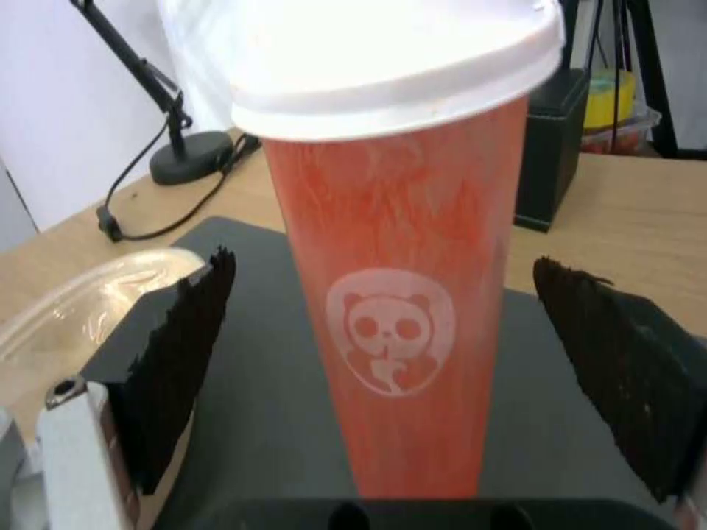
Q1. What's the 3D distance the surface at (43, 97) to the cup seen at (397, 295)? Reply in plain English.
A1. The distance from the surface at (43, 97) to the cup seen at (397, 295) is 99.9 cm.

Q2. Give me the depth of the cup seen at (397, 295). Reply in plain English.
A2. Seen from the camera, the cup seen at (397, 295) lies at a depth of 8.7 cm.

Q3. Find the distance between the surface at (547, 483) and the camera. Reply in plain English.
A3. From the viewpoint of this photo, the surface at (547, 483) is 18.9 cm away.

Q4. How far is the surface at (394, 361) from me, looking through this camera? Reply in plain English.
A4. The distance from the camera to the surface at (394, 361) comes out to 10.1 cm.

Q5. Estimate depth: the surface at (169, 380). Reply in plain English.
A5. The surface at (169, 380) lies at roughly 8.0 cm from the camera.

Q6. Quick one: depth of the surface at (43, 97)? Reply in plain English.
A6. From where the picture was taken, the surface at (43, 97) is about 76.5 cm away.

